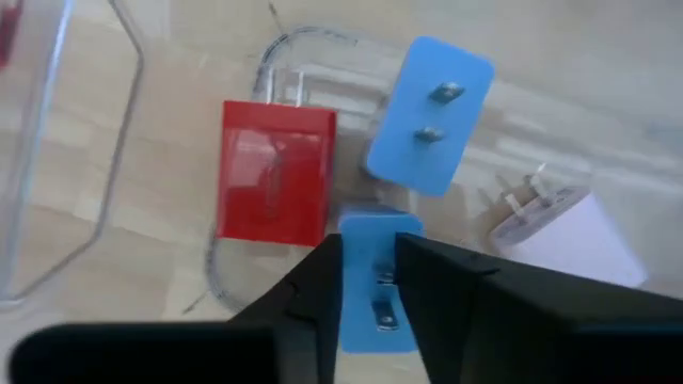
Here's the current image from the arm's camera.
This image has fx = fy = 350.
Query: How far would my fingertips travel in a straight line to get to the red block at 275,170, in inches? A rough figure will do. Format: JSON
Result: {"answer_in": 2}
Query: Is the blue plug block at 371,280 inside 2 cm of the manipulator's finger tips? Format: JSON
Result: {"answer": true}
